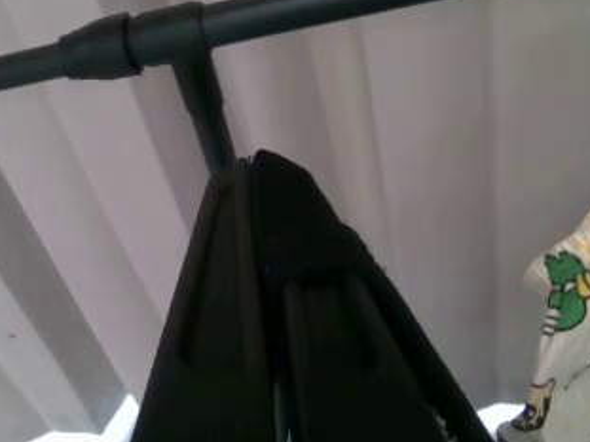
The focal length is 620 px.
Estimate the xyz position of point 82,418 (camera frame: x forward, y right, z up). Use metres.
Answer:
(1.393, -0.494, -0.457)

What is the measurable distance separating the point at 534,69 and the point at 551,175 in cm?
19.0

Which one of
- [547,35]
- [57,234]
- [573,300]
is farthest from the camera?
[57,234]

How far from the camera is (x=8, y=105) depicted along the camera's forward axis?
88.9cm

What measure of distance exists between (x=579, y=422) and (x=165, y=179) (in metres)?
0.75

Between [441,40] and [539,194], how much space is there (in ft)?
1.02

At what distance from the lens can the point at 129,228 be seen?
1083 millimetres

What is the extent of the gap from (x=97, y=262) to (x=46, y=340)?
0.27 m

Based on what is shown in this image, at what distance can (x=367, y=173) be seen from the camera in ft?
3.42

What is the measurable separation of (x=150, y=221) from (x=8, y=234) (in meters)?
0.29

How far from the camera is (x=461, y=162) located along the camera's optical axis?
0.99m

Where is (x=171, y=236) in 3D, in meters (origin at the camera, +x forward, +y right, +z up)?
(1.097, -0.225, -0.027)

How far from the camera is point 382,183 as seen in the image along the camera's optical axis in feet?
3.42

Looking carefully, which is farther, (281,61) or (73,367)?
(73,367)

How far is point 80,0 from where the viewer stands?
0.76 m

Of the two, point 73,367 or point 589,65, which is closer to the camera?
point 589,65

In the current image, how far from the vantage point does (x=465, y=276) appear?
115.8 centimetres

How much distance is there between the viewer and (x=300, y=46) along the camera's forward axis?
89.0 cm

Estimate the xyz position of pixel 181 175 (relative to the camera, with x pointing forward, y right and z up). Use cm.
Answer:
(102.8, -19.5, 7.7)

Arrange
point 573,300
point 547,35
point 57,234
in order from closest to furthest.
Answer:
point 573,300 < point 547,35 < point 57,234

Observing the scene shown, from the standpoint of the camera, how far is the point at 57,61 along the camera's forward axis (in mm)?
338

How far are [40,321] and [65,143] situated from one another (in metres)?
0.46
